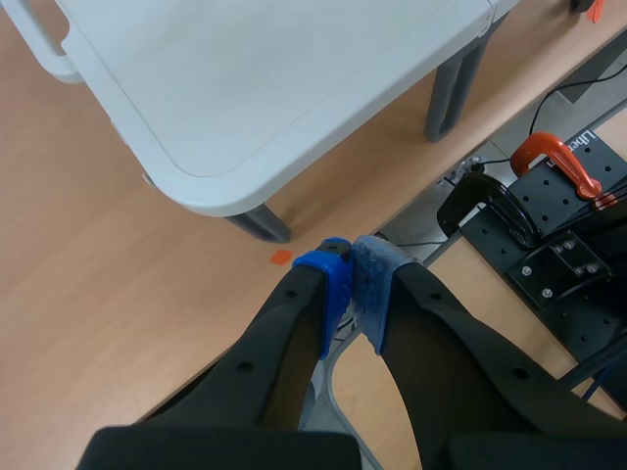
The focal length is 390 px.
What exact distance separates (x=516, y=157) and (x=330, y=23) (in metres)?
0.329

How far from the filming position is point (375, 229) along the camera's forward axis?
48.5 centimetres

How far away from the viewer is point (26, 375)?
0.518 meters

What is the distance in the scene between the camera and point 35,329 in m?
0.530

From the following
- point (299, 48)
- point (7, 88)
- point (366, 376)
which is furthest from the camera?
point (7, 88)

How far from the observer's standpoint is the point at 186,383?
494mm

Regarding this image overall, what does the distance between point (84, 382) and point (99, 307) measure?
0.324 ft

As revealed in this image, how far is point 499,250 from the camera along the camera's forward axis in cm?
43.0

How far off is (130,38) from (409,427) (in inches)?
18.30

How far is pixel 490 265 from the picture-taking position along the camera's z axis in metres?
0.435

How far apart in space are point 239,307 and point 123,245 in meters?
0.193

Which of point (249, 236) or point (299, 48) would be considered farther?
point (249, 236)

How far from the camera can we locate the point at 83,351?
51.7cm

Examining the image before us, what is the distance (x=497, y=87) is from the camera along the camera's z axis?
485 millimetres

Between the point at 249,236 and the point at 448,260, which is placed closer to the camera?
the point at 448,260

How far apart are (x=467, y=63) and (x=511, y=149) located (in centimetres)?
90.4

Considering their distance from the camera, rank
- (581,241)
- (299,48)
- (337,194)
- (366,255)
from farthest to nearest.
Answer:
(337,194)
(581,241)
(299,48)
(366,255)

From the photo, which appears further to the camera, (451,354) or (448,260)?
(448,260)

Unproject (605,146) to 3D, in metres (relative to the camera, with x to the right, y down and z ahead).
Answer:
(0.330, -0.110, 0.434)

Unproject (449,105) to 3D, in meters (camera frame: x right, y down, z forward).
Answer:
(0.140, -0.146, 0.406)

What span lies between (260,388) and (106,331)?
1.773ft

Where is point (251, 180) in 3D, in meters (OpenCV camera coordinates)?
(-0.047, -0.045, 0.277)

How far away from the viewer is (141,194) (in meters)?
0.546
